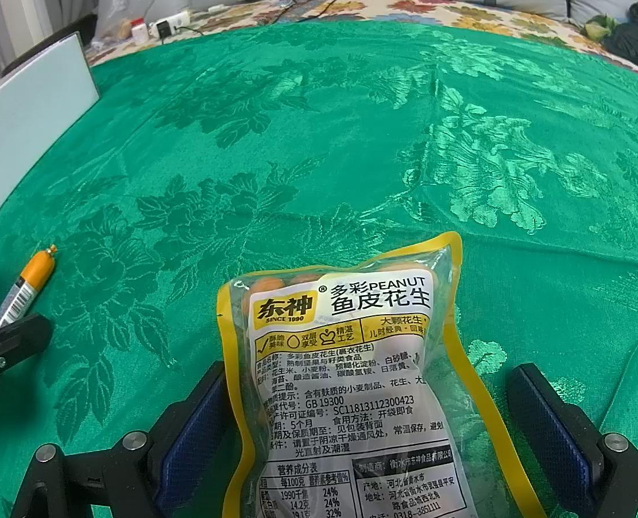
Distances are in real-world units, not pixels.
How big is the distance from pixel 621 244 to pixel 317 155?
0.568 feet

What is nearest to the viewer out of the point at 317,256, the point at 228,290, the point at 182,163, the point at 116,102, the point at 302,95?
the point at 228,290

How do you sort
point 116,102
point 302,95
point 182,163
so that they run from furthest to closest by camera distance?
1. point 116,102
2. point 302,95
3. point 182,163

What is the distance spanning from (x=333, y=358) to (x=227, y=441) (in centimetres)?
4.9

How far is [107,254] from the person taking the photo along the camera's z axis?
172 millimetres

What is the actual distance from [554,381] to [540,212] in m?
0.089

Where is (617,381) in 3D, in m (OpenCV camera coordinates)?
(0.111, 0.046, 0.093)

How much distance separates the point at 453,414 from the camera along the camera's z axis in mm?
94

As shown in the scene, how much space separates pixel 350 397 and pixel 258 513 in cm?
4.0

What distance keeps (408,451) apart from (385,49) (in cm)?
35.3

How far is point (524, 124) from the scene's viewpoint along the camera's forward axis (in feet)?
0.665

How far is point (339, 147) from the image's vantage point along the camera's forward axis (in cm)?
20.0

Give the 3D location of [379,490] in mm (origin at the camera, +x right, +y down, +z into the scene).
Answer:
(12, 54, 69)

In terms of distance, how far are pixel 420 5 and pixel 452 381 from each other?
3.253ft

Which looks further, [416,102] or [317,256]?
[416,102]

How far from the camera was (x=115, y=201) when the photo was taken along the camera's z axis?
0.664 feet

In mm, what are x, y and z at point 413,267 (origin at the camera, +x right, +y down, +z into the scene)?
(32, 3, 118)

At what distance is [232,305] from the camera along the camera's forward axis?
0.124 m

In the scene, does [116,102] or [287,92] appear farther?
[116,102]

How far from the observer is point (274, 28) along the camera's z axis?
1.345ft

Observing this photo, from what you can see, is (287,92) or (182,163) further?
(287,92)

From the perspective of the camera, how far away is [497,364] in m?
0.108

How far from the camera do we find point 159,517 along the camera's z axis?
0.162 ft
